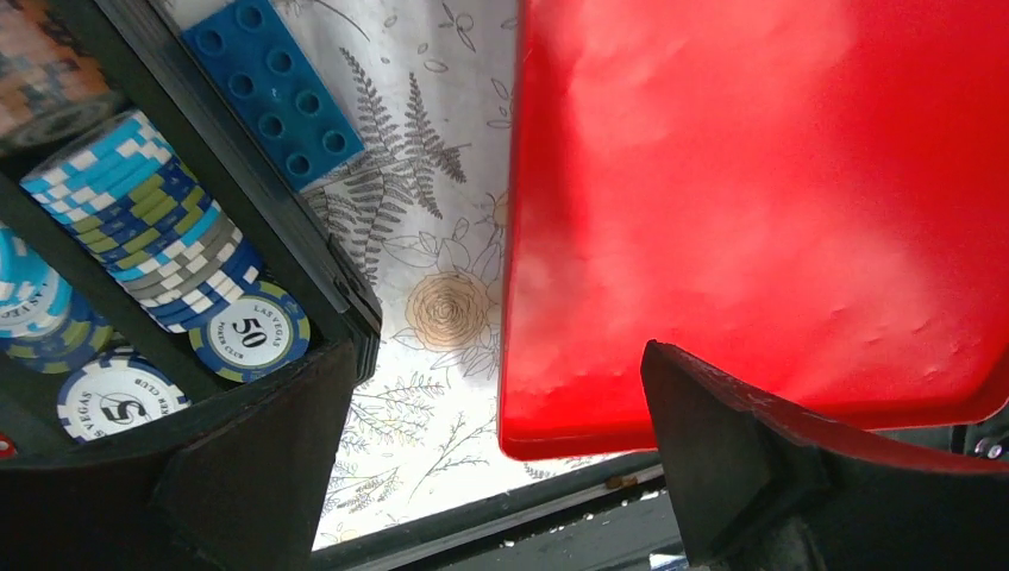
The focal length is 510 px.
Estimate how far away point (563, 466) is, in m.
0.29
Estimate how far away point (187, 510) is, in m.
0.07
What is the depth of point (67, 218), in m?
0.14
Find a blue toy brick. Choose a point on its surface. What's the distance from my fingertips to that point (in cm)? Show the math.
Where the fingertips would meet: pixel (499, 355), depth ≈ 14.9 cm
Blue toy brick: pixel (243, 46), depth ≈ 17.8 cm
Ahead = object depth − fingertip depth = 17.8 − 14.9 = 2.9 cm
Right of the fingertips ≈ -9.0 cm
Down from the fingertips ≈ -10.4 cm
Straight-line distance = √(ahead² + right² + down²) = √(2.9² + (-9.0)² + (-10.4)²) = 14.1 cm
